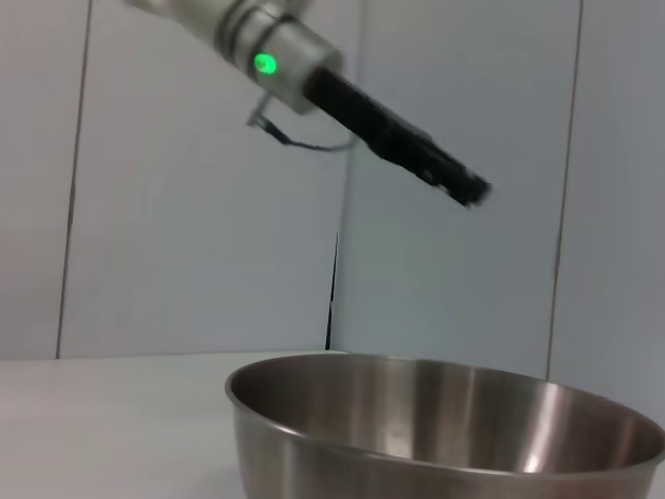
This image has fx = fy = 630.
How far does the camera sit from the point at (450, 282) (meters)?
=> 0.866 m
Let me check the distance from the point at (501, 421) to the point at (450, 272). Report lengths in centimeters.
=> 46.5 cm
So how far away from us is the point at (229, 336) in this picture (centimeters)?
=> 94.1 cm
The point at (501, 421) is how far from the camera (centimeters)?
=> 41.2 cm
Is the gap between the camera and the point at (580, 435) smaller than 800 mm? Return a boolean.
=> true
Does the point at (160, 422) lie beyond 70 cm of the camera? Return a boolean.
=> false
